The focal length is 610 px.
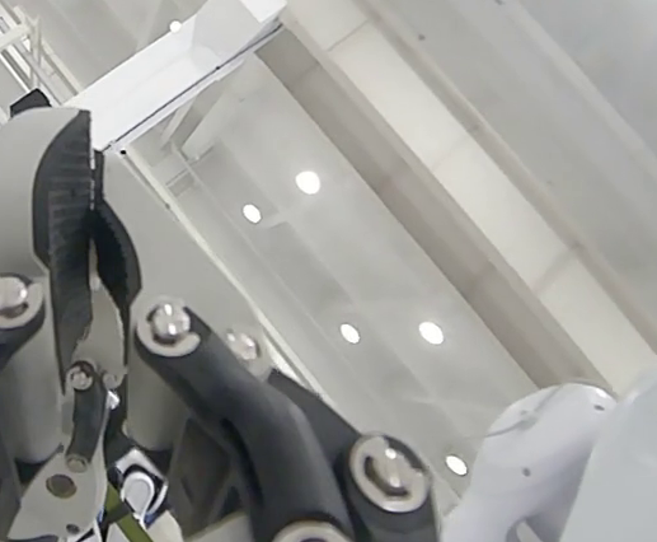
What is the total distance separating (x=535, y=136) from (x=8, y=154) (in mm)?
6278

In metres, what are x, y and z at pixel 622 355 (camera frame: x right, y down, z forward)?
(2.433, 0.681, 6.396)

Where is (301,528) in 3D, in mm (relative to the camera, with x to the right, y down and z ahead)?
(-4, 32, 85)

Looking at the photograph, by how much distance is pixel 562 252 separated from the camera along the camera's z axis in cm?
642.3

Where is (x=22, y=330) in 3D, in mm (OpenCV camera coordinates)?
(-48, 11, 93)

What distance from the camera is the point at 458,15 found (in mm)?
5576

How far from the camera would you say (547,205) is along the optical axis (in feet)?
20.830

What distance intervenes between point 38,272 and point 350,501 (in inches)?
2.33

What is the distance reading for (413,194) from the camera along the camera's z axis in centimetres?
632.8

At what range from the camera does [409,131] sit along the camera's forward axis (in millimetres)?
5951

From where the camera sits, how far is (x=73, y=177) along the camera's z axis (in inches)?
4.74

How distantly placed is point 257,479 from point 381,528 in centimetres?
1.7

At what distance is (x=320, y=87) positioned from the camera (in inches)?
241.33

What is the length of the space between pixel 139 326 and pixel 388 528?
0.150 ft

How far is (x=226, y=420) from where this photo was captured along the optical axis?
0.094 m

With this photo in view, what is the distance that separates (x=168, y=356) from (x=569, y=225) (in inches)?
259.18

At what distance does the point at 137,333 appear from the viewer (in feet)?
0.333
